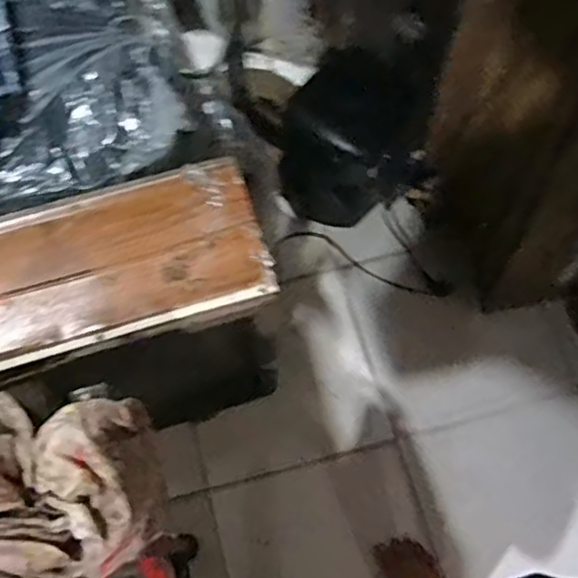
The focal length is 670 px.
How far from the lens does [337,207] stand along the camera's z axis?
154.6cm

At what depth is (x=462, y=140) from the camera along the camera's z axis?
4.536ft

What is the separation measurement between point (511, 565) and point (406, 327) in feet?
1.707

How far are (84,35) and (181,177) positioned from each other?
308 millimetres

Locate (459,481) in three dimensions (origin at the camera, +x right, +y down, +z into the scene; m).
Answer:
(0.348, 0.395, 1.413)

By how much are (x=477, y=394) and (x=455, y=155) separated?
50.6 cm

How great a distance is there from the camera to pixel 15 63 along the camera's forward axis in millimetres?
995

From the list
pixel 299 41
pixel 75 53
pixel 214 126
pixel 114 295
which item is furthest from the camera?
pixel 299 41

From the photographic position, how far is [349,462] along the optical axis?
1.409 meters

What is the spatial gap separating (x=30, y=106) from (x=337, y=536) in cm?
99.2

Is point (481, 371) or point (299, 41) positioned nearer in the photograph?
point (481, 371)

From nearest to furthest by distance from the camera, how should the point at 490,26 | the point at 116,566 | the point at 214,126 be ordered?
the point at 116,566 < the point at 490,26 < the point at 214,126

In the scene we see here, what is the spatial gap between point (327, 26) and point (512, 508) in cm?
121.2

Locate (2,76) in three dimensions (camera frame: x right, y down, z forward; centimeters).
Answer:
(-42.4, -31.4, 96.8)

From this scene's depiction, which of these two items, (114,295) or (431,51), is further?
(431,51)

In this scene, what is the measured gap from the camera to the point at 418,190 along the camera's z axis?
151.5 centimetres

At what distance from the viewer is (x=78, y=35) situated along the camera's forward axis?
1056mm

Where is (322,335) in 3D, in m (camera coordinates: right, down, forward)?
(0.072, 0.103, 1.500)

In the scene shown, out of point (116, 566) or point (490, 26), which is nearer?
point (116, 566)

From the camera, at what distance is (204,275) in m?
0.923

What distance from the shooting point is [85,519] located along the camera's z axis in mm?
605

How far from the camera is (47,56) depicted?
3.372 feet

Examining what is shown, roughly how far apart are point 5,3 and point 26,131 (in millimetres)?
216
